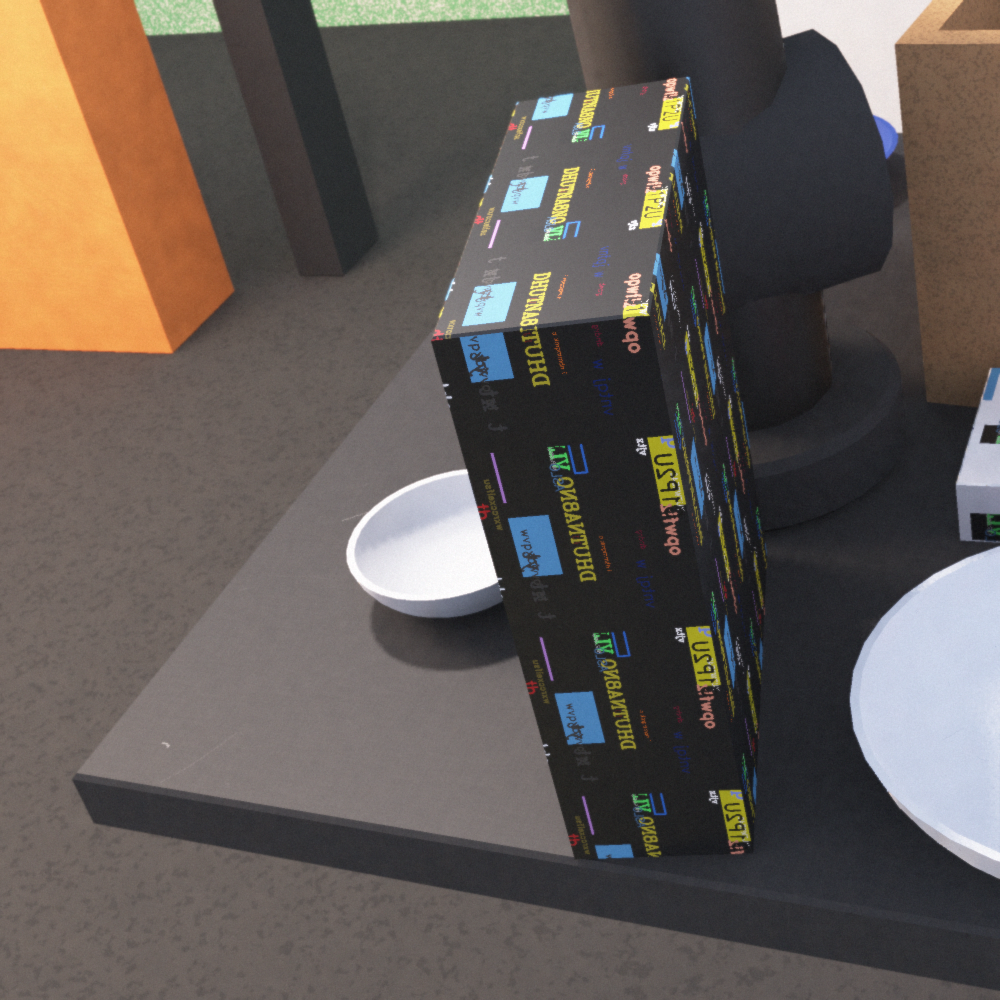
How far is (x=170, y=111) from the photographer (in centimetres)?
278.5

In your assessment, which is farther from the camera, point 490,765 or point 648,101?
point 490,765

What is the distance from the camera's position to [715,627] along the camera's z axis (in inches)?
20.85

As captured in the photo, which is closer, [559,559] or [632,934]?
[559,559]

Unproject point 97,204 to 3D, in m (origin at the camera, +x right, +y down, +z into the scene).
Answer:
(-0.639, -0.469, 2.694)

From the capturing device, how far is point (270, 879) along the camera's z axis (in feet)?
5.842

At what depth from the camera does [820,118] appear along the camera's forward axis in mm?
652

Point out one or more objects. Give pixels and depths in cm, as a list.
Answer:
- box (615,467): 48.7 cm

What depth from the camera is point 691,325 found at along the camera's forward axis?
537 mm

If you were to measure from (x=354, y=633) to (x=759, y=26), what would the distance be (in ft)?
0.970

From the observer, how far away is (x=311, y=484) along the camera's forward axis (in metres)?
0.827

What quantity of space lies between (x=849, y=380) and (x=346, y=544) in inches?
9.33

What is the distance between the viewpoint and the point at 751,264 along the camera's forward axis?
662 mm

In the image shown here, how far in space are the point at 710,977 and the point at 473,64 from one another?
8.278ft

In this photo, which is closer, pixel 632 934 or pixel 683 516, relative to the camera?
pixel 683 516

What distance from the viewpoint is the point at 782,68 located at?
0.659 m

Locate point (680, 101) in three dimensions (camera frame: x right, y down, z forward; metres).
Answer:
(0.061, -0.134, 0.570)

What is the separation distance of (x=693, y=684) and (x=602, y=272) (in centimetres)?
13.6
